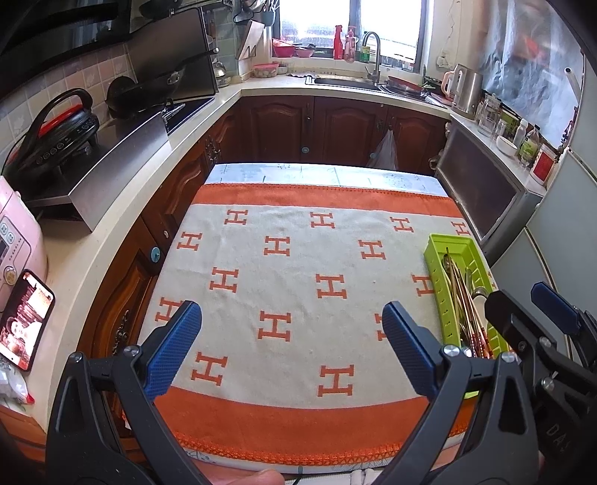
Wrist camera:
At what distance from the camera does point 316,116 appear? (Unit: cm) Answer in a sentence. The camera is separated from point 316,116 by 100.4 cm.
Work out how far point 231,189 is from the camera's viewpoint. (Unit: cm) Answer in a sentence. The depth of point 231,189 is 52.4 cm.
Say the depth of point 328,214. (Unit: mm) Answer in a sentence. The camera sees point 328,214 at a depth of 470 mm.
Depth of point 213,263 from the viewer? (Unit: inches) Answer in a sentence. The estimated depth of point 213,263 from the camera is 15.2 in.
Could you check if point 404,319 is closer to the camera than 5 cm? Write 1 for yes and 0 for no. 0
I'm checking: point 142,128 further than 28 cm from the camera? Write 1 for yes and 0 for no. 1
